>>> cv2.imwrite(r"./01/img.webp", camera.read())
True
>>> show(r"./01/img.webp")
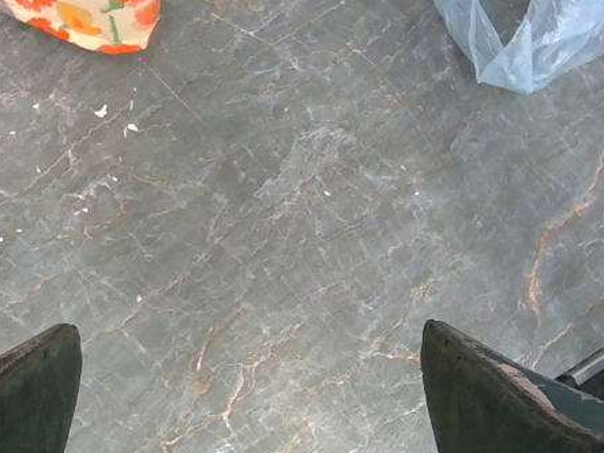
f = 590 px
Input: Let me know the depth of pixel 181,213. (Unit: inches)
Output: 17.1
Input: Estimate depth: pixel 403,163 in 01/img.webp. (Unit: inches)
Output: 19.8
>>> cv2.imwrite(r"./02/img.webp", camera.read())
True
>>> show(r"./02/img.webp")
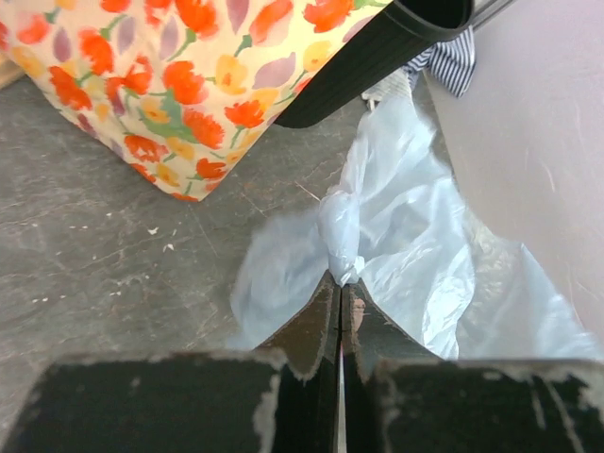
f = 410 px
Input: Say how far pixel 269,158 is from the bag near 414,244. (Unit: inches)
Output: 16.3
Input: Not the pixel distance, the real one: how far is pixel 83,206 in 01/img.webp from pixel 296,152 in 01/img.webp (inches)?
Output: 6.7
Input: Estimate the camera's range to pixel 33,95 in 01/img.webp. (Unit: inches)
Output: 16.5
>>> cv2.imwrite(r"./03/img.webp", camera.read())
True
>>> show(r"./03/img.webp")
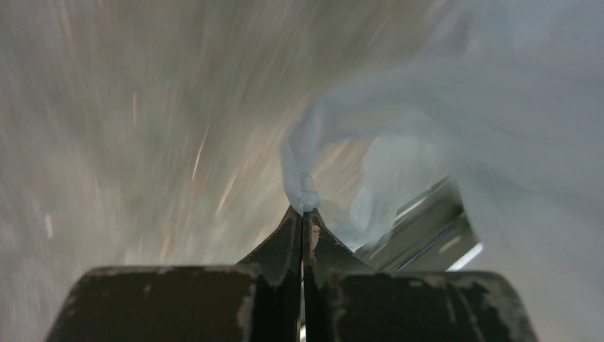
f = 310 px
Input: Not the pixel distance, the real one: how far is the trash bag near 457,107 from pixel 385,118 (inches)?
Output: 3.9
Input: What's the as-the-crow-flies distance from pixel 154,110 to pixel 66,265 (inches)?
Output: 5.5
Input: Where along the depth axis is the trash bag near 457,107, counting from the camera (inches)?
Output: 15.0
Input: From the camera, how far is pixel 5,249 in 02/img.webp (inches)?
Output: 15.7
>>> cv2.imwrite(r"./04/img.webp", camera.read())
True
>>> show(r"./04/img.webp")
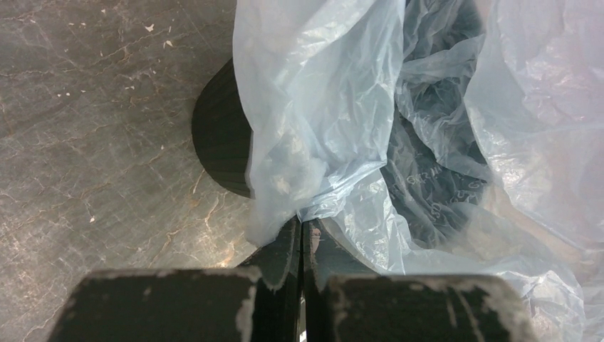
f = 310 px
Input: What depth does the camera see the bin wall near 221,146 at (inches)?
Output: 13.6
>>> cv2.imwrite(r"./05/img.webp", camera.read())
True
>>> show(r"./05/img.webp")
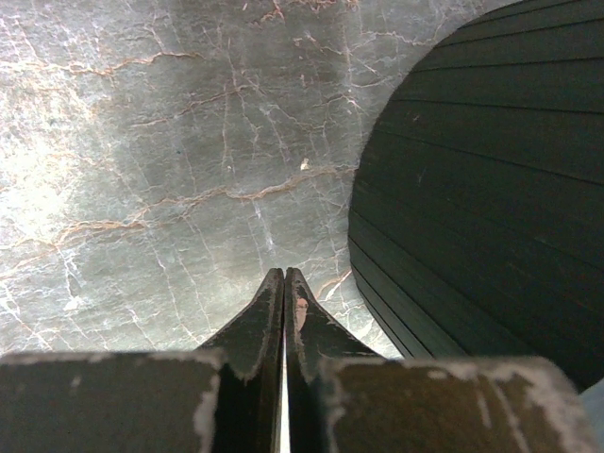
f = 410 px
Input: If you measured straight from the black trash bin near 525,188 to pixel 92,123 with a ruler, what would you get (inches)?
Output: 5.3
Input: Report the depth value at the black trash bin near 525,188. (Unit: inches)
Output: 4.2
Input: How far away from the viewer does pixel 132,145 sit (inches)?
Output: 5.6
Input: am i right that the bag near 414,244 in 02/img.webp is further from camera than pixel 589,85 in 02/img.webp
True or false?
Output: False.
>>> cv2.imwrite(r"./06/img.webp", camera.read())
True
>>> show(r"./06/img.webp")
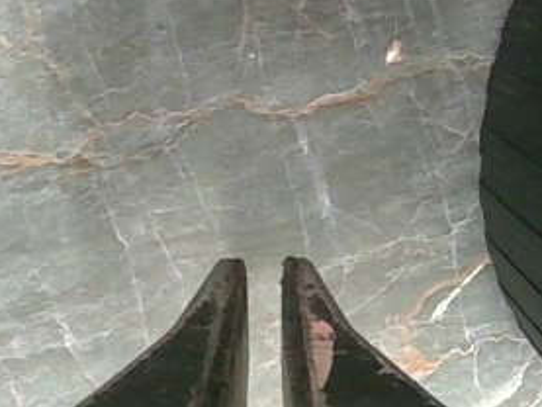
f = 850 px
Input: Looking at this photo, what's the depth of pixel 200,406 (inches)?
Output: 3.3
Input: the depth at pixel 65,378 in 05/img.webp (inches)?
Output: 1.2
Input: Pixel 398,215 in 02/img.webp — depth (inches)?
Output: 7.4
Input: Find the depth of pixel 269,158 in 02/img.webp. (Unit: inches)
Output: 22.8
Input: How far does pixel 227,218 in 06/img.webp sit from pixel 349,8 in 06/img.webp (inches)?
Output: 2.0
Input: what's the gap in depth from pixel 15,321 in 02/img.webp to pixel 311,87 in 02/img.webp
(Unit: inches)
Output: 5.1
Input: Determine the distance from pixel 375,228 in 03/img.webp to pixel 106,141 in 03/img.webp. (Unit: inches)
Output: 11.3
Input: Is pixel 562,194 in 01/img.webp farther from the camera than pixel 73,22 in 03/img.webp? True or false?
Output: True.
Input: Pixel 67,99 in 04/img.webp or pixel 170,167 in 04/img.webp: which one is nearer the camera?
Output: pixel 67,99 in 04/img.webp
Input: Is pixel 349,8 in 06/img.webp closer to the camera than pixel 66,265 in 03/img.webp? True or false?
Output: True.
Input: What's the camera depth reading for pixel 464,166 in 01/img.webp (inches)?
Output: 20.5
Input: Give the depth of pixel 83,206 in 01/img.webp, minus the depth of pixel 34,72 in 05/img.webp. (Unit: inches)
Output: 11.4
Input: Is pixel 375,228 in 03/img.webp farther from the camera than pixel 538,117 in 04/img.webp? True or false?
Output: True.
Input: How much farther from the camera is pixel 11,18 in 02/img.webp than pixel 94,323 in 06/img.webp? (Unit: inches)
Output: 6.6
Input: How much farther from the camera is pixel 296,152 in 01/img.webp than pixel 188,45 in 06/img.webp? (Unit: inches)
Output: 12.0
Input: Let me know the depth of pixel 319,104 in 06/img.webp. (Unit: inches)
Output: 7.1
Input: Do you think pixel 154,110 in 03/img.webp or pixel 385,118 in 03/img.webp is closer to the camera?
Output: pixel 154,110 in 03/img.webp
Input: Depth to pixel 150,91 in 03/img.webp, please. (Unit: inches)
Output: 9.9
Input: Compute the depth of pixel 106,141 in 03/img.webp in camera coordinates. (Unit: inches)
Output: 9.5
